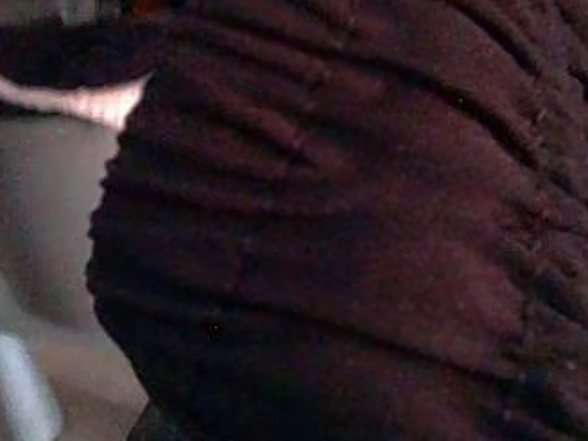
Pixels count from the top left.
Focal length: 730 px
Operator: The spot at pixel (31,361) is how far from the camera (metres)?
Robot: 0.859 metres
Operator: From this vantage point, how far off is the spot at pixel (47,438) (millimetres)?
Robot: 918 millimetres
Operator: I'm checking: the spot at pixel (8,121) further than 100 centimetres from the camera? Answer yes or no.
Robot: no
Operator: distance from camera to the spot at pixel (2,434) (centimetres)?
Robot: 95.1 centimetres
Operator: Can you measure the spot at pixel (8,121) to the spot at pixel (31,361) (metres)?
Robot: 0.475 metres
